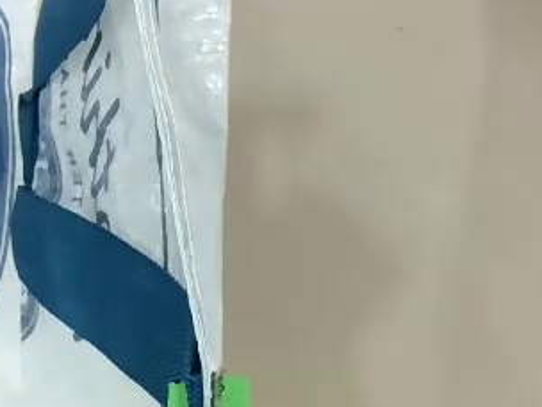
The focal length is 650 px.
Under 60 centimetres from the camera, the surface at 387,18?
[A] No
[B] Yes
B
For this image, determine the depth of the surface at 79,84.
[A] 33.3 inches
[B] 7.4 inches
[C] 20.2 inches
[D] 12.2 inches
B
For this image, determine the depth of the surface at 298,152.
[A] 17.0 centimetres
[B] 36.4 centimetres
B
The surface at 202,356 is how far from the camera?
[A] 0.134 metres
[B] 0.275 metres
A
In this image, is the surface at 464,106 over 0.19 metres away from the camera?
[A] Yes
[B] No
A
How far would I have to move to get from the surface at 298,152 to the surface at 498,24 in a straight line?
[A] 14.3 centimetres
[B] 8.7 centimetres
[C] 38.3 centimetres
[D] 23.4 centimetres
A
